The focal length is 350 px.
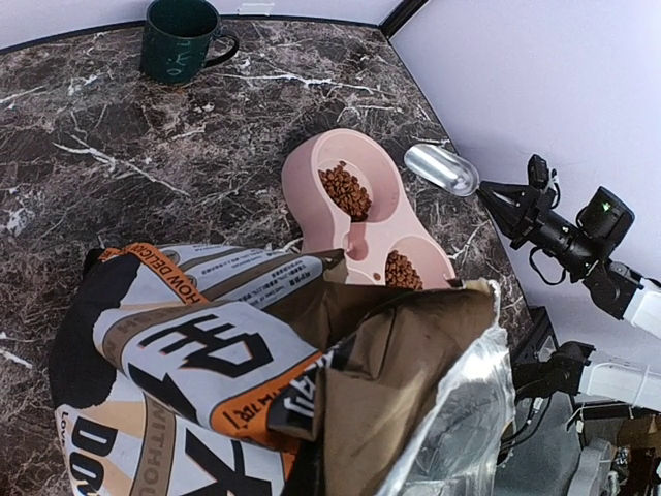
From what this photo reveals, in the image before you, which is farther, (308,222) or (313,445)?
(308,222)

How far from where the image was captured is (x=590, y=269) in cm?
38.9

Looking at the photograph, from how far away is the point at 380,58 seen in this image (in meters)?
0.625

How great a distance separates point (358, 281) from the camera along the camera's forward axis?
38.3cm

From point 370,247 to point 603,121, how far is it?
1.644 feet

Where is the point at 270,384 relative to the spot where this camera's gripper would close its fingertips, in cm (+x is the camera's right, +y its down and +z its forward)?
(-1.8, -1.2, 1.1)

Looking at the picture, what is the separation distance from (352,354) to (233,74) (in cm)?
45.7

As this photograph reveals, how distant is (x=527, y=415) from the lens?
1.705 feet

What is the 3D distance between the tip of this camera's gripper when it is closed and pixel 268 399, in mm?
21

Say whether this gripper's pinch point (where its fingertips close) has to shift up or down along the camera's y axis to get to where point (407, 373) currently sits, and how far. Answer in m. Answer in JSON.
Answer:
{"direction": "up", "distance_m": 0.024}

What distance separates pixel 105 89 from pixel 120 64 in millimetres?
46

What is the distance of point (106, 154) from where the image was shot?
325mm

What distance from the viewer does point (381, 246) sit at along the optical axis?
0.407m

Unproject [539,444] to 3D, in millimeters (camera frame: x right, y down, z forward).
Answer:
(438, 392, 545)

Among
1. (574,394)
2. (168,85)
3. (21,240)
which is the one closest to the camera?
(21,240)

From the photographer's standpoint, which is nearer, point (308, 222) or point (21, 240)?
point (21, 240)

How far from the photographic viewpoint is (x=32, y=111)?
0.287 metres

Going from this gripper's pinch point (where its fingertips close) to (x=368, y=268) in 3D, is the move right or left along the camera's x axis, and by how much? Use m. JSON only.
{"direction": "right", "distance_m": 0.048}

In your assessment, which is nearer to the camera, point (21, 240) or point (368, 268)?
point (21, 240)

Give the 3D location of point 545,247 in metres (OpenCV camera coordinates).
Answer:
(0.316, -0.003, 0.432)

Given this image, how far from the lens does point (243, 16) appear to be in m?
0.488

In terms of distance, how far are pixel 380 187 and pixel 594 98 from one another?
1.459 ft

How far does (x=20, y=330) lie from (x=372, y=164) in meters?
0.456

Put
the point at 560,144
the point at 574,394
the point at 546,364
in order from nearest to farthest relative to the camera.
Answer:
1. the point at 574,394
2. the point at 546,364
3. the point at 560,144

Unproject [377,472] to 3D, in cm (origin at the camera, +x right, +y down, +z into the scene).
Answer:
(1.2, 4.6, 6.3)

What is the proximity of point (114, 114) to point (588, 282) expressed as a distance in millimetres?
633

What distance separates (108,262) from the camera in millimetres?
176
